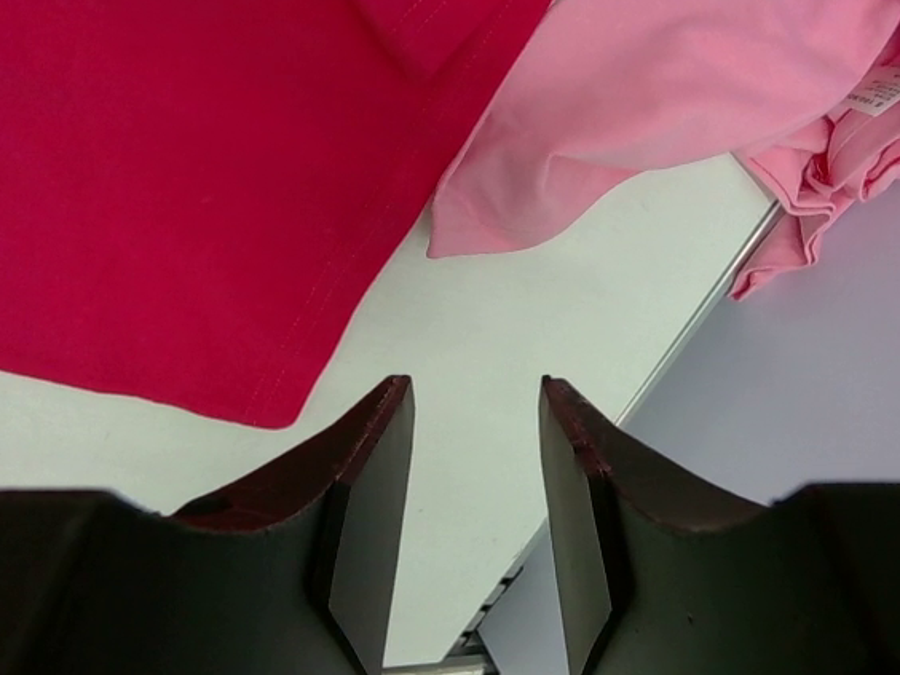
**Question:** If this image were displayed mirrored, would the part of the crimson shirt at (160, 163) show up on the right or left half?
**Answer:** Right

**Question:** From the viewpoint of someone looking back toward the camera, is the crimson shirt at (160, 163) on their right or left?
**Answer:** Right

